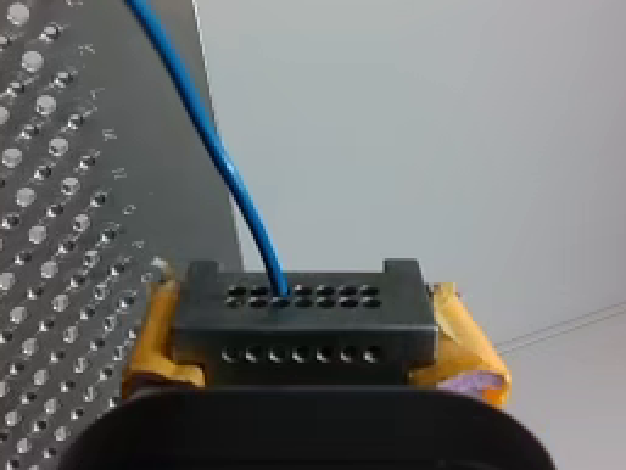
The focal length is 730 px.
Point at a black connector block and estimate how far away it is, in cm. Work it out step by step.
Location: (303, 315)
Edges: (171, 321), (434, 321)
Apparent size = 434 - 171 = 263 px
Physical size ≈ 4.0 cm
Distance from the camera = focal length · physical size / apparent size = 730 · 4.0 / 263 = 11.1 cm
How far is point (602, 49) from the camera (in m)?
1.22
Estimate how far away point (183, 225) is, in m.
0.37
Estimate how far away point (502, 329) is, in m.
1.44
